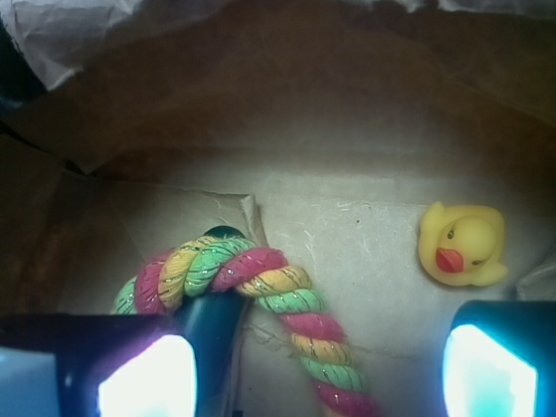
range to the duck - 10.8 centimeters
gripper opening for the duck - 2.9 centimeters
